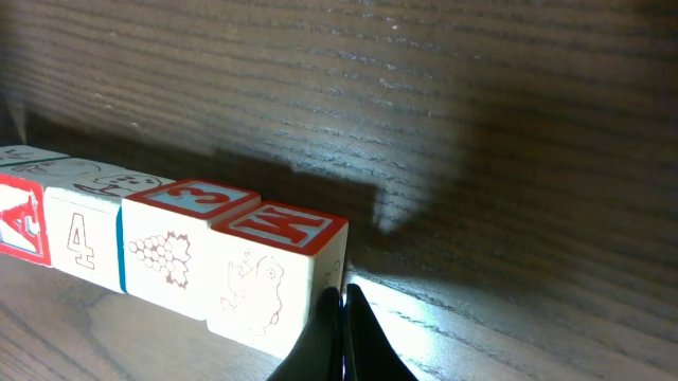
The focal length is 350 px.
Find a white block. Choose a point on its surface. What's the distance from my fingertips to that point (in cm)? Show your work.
Where the fingertips would meet: at (335, 315), depth ≈ 9.5 cm
White block: at (279, 245), depth ≈ 8.1 cm
Forward = object depth - fingertip depth = 8.1 - 9.5 = -1.4 cm
Right of the fingertips ≈ -1.3 cm
Down from the fingertips ≈ -2.2 cm
Distance = sqrt(forward^2 + right^2 + down^2) = sqrt((-1.4)^2 + (-1.3)^2 + (-2.2)^2) = 2.9 cm
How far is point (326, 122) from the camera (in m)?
0.10
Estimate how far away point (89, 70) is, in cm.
12.6
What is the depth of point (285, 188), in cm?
11.0
